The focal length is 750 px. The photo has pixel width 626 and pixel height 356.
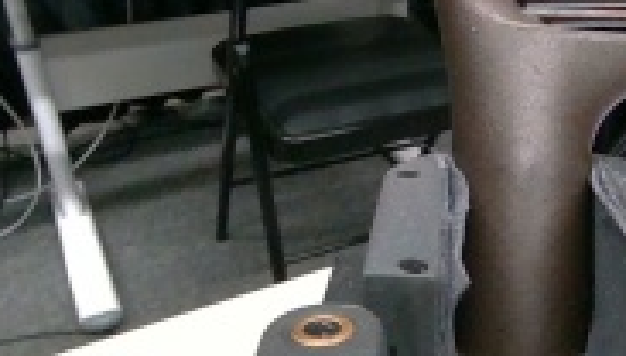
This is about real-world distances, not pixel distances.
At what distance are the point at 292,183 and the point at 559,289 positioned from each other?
65.58 inches

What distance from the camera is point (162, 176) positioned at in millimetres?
1837

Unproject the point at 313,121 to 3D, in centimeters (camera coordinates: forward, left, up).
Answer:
(108.9, -0.5, 8.0)

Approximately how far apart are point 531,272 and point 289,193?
1627 mm

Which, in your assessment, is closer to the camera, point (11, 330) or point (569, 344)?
point (569, 344)

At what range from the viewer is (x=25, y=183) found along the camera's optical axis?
1851 millimetres

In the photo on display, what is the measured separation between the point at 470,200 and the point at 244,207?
1.60 metres

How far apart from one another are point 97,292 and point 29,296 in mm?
160

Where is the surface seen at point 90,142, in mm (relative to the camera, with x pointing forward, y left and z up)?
(1856, 494, 79)

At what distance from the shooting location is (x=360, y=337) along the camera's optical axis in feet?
0.24

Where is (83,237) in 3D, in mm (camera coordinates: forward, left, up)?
(1553, 430, -119)

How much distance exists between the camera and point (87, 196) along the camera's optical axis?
177.0 centimetres

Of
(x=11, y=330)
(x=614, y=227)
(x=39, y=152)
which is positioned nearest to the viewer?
(x=614, y=227)

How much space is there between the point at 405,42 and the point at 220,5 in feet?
2.20

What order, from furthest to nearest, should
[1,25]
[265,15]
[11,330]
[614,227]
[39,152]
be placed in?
[39,152], [1,25], [265,15], [11,330], [614,227]

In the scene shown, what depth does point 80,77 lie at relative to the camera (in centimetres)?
153.3

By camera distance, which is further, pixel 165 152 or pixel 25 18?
pixel 165 152

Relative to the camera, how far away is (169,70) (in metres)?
1.59

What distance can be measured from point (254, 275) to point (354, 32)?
0.50 m

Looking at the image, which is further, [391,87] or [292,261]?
[292,261]

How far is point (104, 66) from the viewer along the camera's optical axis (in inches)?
60.61

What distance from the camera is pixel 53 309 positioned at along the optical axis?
4.743ft

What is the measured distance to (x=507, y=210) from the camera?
3.77 inches
